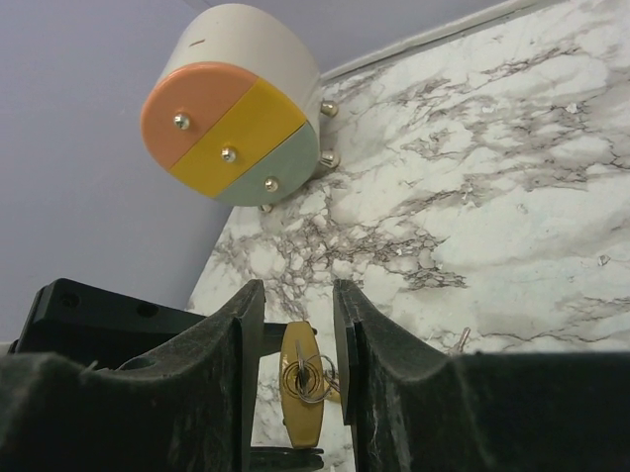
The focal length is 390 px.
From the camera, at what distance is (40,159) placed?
0.629 meters

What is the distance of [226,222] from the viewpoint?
0.826 meters

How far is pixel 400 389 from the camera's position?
4.4 cm

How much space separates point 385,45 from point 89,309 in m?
0.623

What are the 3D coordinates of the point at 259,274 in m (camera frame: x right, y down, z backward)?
(-0.087, 0.060, -0.609)

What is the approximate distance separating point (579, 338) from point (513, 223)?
111mm

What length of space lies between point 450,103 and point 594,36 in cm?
14.7

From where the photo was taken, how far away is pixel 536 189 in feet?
1.101

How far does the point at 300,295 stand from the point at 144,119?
1.007 feet

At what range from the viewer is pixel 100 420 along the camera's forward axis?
0.129 feet

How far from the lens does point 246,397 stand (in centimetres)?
10.3

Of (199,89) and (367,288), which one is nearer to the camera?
(367,288)

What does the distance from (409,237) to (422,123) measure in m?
0.163

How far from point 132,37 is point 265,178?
384mm

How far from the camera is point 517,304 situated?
30.5cm

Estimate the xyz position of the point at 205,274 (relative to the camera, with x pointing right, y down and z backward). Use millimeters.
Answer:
(-210, 74, -751)

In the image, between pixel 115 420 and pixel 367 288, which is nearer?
pixel 115 420

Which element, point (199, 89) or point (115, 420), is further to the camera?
point (199, 89)

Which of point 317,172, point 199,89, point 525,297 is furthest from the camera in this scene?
point 317,172

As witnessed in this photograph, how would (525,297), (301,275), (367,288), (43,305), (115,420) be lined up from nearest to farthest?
(115,420) < (43,305) < (525,297) < (367,288) < (301,275)

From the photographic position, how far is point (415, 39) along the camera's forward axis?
58.6cm

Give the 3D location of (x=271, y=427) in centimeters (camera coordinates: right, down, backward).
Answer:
(-4.9, 21.9, -44.0)

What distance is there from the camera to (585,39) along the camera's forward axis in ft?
1.207
